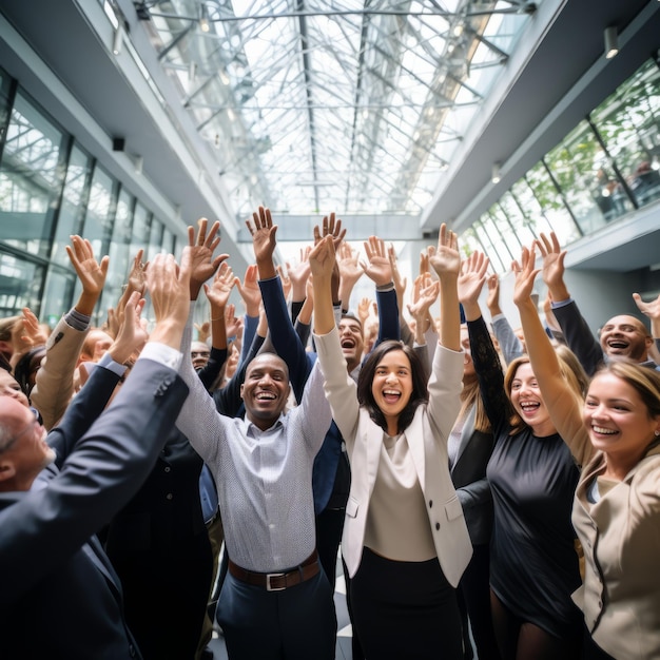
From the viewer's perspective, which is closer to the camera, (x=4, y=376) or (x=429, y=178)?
(x=4, y=376)

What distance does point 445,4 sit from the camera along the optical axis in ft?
20.3

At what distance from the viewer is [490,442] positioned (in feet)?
6.89

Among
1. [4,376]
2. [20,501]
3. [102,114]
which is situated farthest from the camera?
[102,114]

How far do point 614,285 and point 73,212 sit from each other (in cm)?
1018

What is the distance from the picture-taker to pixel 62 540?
2.27 feet

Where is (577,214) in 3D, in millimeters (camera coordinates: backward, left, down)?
(-7746, -4831, -2256)

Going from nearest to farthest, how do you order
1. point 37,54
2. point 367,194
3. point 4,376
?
point 4,376 → point 37,54 → point 367,194

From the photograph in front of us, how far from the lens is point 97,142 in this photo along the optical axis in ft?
21.1

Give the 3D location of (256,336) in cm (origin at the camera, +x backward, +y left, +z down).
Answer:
(-238, 44, 4)

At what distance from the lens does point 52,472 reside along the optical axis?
1.10 metres

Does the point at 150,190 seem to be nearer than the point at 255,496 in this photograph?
No

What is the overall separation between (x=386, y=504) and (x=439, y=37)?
7912 mm

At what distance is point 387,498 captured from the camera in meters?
1.56

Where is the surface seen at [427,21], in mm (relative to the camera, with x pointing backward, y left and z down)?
(-6684, -1644, -5199)

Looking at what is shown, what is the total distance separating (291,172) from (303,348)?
12.4 metres

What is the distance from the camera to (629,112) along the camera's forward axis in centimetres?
586

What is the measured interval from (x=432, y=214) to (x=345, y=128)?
11.4 ft

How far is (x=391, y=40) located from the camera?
7.25 metres

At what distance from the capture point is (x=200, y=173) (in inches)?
356

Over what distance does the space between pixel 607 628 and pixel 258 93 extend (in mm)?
10266

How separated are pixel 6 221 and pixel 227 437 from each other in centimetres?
502
